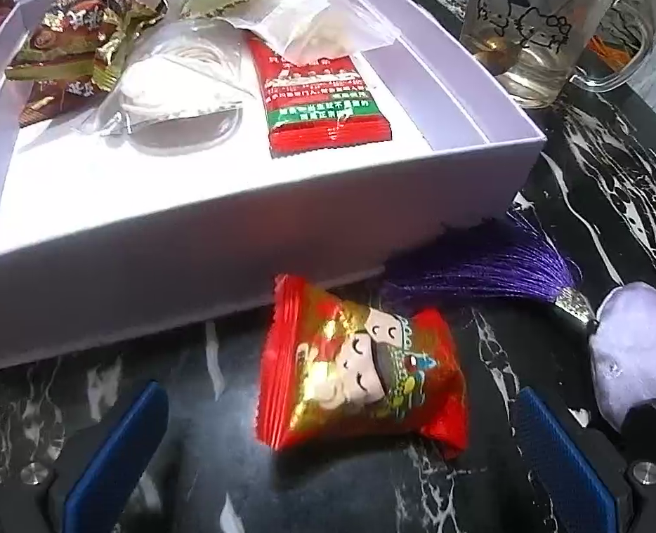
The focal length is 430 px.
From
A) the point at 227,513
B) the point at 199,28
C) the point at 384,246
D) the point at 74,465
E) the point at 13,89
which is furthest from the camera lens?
the point at 199,28

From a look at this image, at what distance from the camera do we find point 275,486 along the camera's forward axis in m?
0.120

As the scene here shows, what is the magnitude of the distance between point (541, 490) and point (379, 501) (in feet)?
0.188

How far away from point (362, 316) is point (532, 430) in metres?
0.055

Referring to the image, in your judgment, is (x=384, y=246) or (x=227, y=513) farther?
(x=384, y=246)

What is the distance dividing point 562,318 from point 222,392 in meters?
0.134

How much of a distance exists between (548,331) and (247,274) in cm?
11.7

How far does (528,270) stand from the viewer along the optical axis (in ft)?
0.525

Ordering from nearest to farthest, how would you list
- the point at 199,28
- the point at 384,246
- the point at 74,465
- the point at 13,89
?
the point at 74,465 → the point at 384,246 → the point at 13,89 → the point at 199,28

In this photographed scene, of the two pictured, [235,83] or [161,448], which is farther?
[235,83]

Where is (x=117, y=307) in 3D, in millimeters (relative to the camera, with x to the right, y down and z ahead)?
(-67, 13, 125)

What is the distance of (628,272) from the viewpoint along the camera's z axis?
174 mm

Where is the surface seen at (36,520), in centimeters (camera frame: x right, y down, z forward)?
(-5.1, 4.4, 5.2)

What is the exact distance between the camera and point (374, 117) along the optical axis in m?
0.198

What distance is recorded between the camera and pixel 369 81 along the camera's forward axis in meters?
0.227

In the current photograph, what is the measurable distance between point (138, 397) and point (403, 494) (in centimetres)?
8.4

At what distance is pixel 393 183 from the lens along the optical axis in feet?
0.400

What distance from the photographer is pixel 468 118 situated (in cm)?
16.6

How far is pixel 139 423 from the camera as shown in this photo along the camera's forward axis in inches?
3.68

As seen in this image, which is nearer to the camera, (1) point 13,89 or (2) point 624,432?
(2) point 624,432

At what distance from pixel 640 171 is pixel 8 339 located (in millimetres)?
338

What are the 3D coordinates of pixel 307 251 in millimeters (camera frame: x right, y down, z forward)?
(-6, -5, 135)

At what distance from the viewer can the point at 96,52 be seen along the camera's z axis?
0.561 feet
